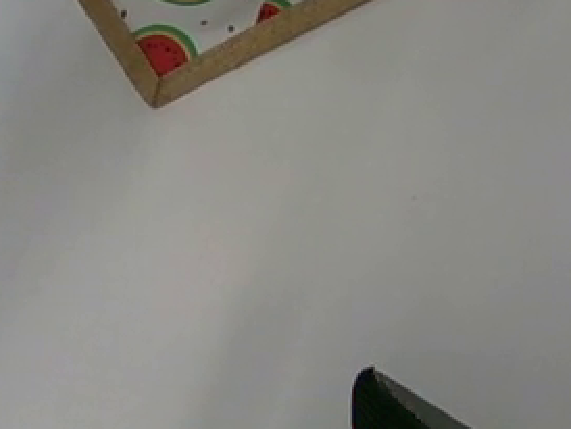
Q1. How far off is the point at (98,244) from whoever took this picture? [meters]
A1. 0.39 m.

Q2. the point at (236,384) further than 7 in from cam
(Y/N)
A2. Y.

